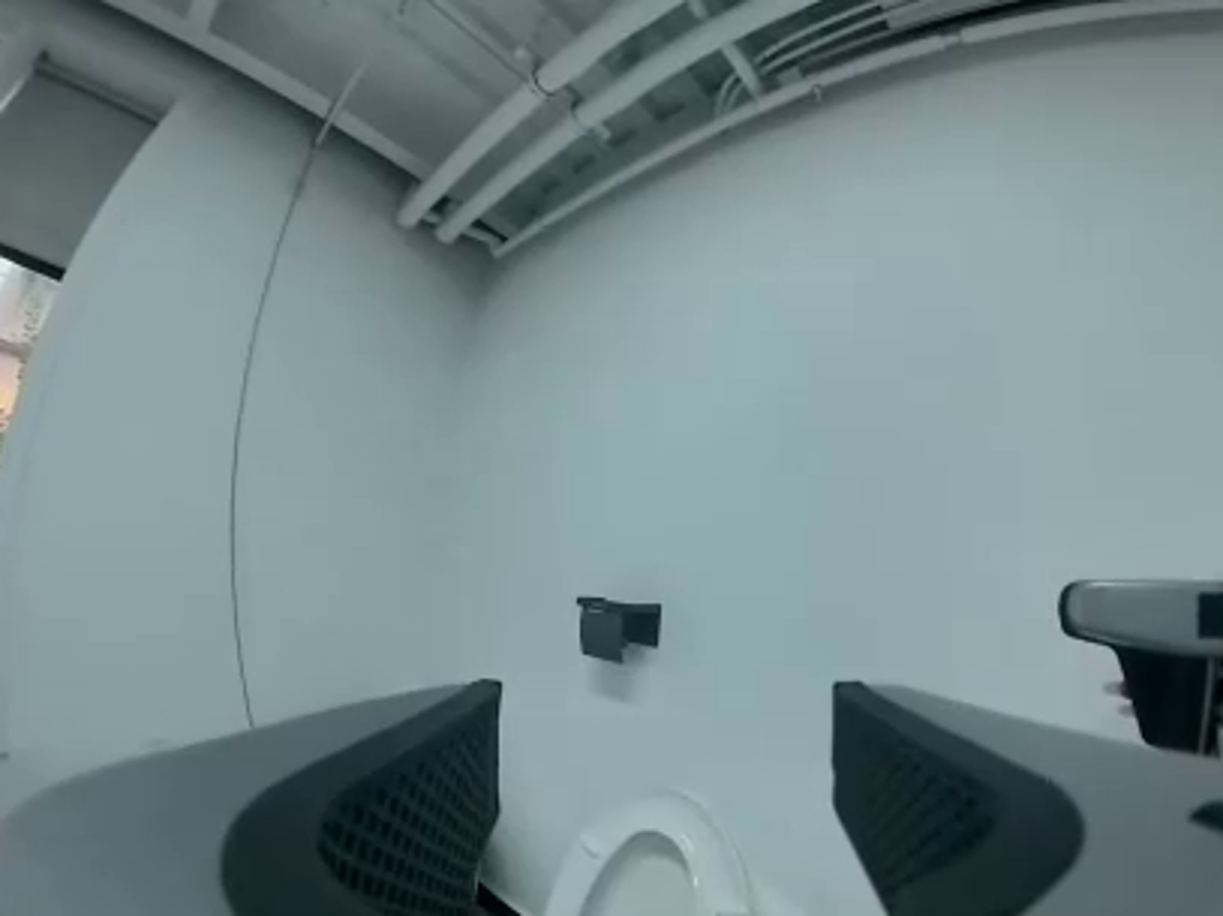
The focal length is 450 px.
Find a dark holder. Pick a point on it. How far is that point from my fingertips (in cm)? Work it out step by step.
Where the fingertips would meet: pixel (702, 674), depth ≈ 11.0 cm
Dark holder: pixel (608, 626), depth ≈ 94.8 cm
Ahead = object depth - fingertip depth = 94.8 - 11.0 = 83.8 cm
Right of the fingertips ≈ -14.4 cm
Down from the fingertips ≈ 29.4 cm
Distance = √(ahead² + right² + down²) = √(83.8² + (-14.4)² + 29.4²) = 90.0 cm
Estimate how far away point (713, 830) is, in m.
0.525
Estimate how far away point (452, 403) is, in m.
1.863
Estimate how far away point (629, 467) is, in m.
1.177
